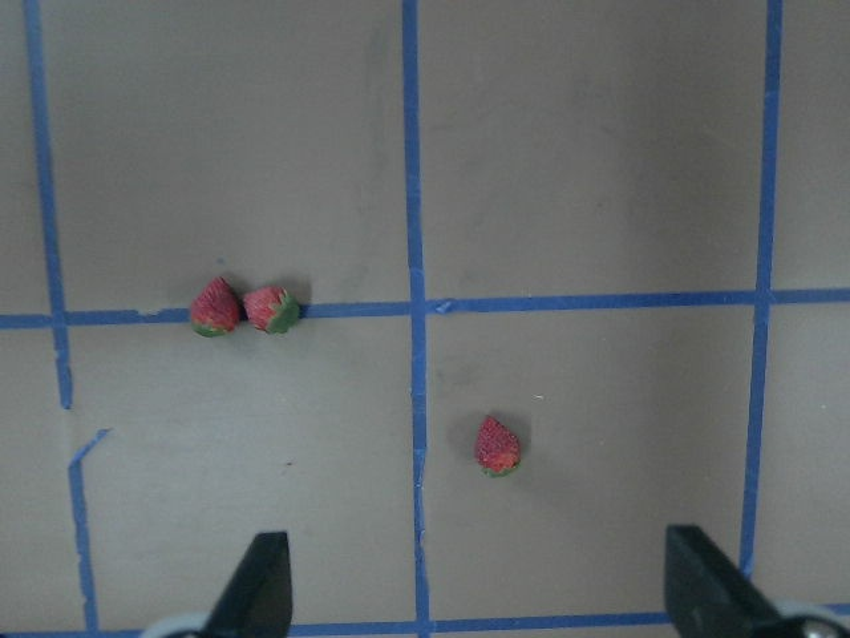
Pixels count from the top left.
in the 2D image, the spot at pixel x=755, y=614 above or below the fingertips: below
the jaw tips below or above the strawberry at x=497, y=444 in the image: below
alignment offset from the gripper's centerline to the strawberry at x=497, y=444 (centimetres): 3 to the right, 5 down
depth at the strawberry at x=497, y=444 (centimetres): 41
